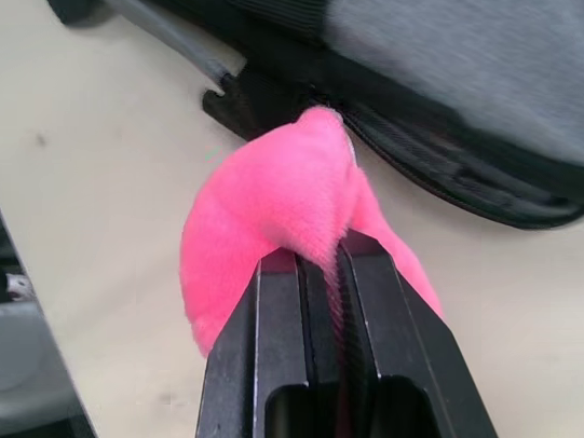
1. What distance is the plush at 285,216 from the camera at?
8.5 centimeters
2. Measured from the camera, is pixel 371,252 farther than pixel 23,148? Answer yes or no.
No
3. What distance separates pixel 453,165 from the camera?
15.1 centimeters
